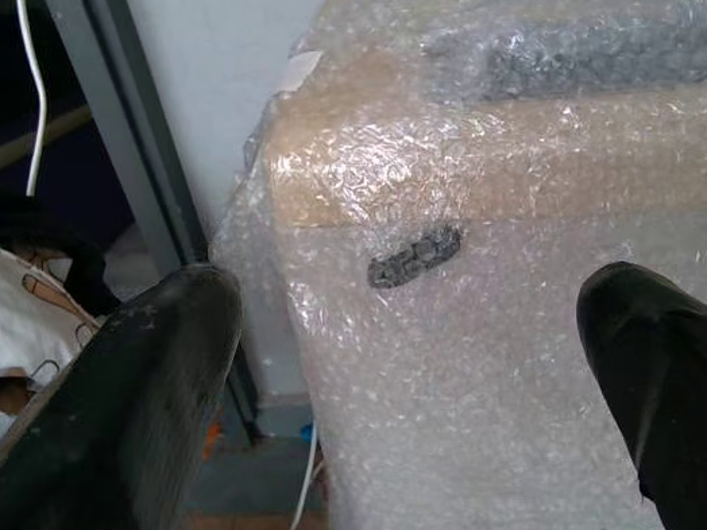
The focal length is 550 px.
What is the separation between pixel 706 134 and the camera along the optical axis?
9.55 inches

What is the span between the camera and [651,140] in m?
0.248

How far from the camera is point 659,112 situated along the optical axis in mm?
244

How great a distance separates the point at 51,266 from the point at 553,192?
0.377 m

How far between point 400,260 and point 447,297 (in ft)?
0.110

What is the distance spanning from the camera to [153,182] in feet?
2.847

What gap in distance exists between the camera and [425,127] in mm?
270

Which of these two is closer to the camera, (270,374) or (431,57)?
(431,57)

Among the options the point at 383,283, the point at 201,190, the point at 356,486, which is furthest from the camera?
the point at 201,190

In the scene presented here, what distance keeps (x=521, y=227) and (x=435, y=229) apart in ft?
0.145

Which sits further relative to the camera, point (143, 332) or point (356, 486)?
point (356, 486)

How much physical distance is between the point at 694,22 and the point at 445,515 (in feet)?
1.096

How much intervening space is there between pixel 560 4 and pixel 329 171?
0.143m

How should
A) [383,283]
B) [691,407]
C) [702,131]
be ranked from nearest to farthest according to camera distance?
[691,407] → [702,131] → [383,283]

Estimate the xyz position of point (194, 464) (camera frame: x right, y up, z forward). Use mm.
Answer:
(-23, -29, 81)

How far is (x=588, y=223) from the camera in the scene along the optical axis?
0.269 m

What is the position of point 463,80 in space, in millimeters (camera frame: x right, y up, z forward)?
(54, 91, 267)

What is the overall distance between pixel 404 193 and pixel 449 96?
5.3cm

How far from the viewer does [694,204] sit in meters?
0.255

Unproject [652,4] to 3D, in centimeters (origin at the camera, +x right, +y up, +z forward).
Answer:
(14.3, 12.5, 25.5)

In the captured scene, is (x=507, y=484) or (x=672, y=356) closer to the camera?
(x=672, y=356)

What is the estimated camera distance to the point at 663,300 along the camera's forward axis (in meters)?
0.079

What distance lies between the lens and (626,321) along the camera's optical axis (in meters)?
0.081
